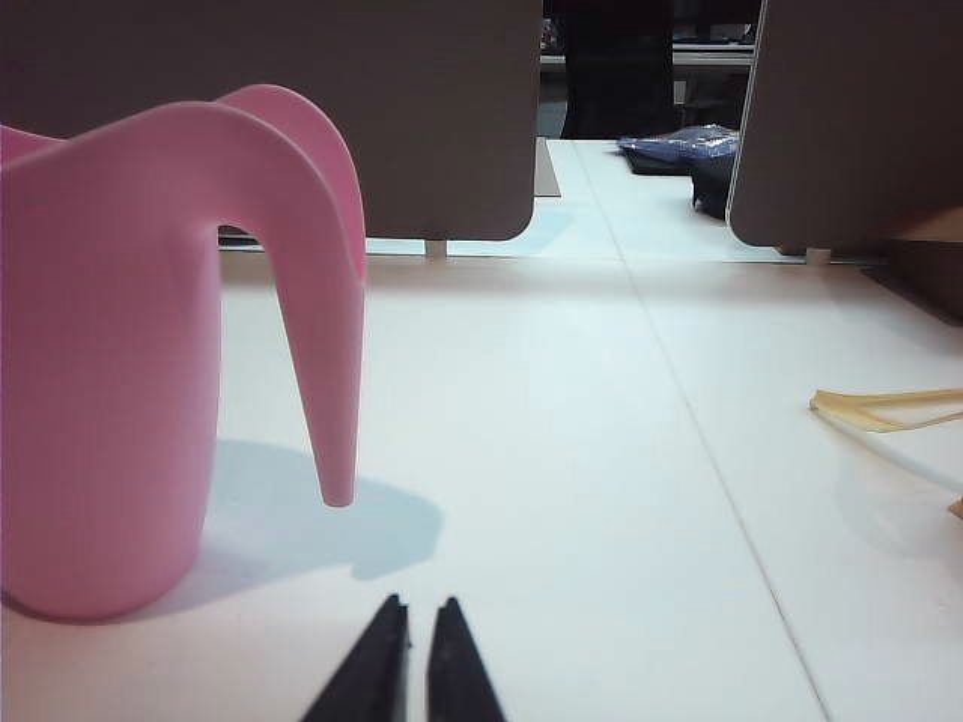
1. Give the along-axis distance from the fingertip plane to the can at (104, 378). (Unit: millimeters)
140
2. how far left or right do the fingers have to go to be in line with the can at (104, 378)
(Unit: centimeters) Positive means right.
-13.1
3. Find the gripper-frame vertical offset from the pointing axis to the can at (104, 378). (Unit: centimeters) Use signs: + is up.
-5.2
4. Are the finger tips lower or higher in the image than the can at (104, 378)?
lower
